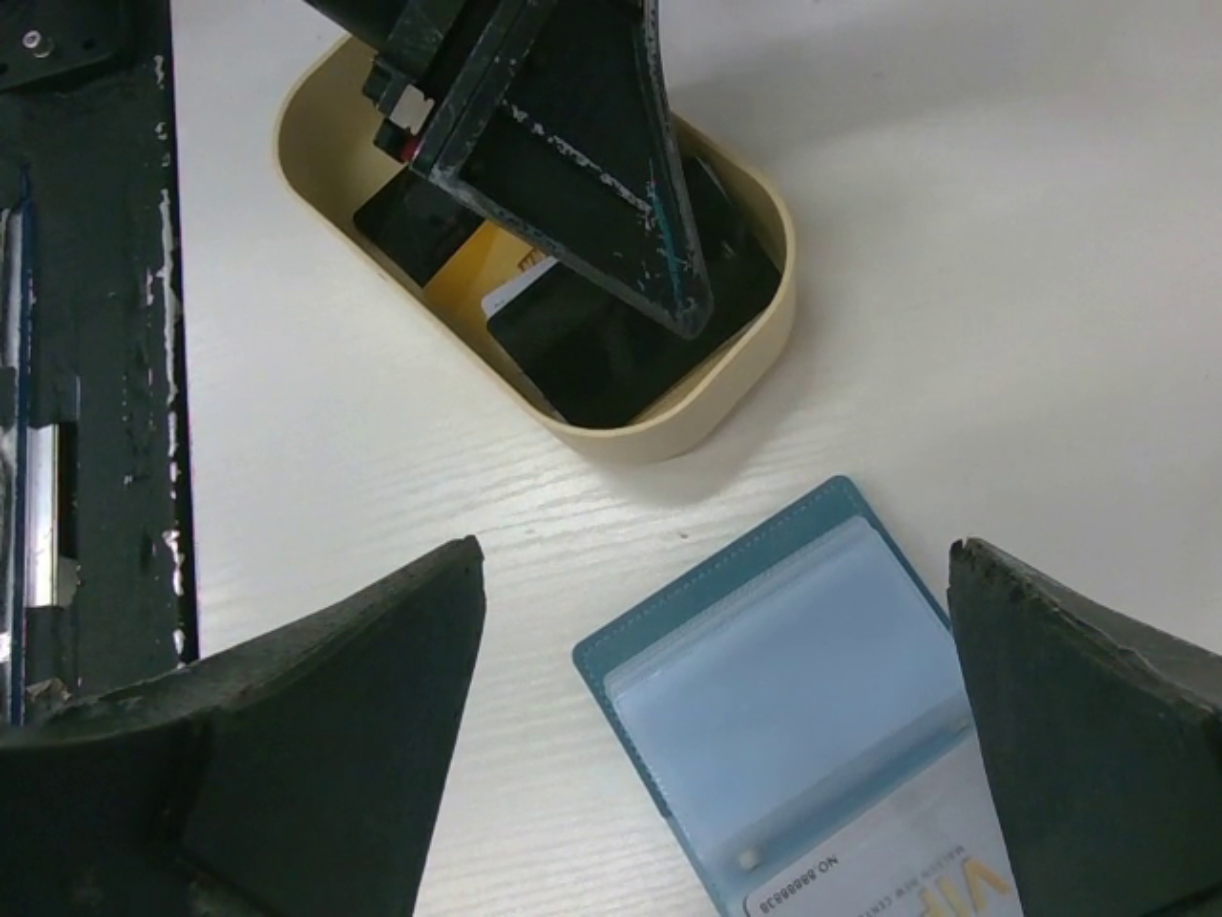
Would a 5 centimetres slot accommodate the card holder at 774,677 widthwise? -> No.
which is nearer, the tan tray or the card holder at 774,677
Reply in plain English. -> Between the tan tray and the card holder at 774,677, the one closer to the camera is the card holder.
